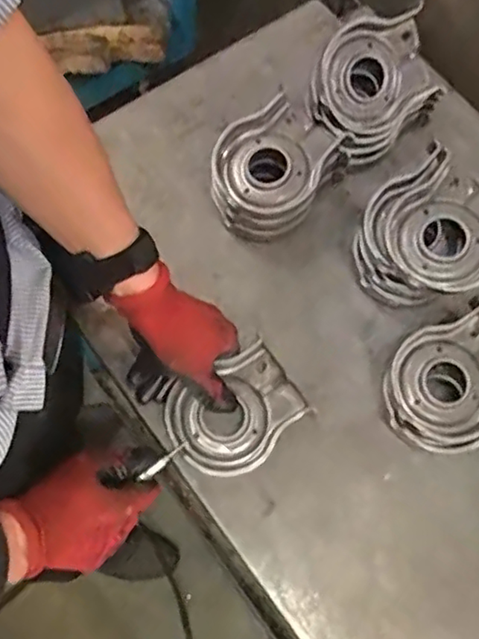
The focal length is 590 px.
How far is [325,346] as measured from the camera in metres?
0.587

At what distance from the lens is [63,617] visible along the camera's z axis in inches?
44.96

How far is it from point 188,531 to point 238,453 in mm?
730

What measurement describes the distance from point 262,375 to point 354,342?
0.101 metres

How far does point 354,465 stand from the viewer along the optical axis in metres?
0.531

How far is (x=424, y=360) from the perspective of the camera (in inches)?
22.04

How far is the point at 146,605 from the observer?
1.163 m

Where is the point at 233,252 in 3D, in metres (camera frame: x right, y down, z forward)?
(-0.007, -0.069, 0.619)

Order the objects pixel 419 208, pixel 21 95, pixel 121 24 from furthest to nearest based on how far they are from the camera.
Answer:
pixel 121 24
pixel 419 208
pixel 21 95

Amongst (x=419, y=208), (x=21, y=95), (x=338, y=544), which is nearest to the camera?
(x=21, y=95)

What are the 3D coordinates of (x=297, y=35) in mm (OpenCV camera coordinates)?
(69, -341, 737)

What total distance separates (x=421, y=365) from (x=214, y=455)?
0.210 metres

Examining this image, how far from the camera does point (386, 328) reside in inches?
23.40

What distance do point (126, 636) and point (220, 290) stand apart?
88.1cm

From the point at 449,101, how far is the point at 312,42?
0.178 meters

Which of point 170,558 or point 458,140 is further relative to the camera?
point 170,558

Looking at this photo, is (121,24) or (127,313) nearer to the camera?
(127,313)

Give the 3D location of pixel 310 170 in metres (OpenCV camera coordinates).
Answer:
(0.068, -0.145, 0.588)

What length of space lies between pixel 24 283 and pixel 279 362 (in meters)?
0.256

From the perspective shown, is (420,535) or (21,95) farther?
(420,535)

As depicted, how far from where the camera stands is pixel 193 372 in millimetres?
485

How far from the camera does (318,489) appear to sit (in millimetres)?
522

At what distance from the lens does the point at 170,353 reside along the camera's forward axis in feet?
1.540
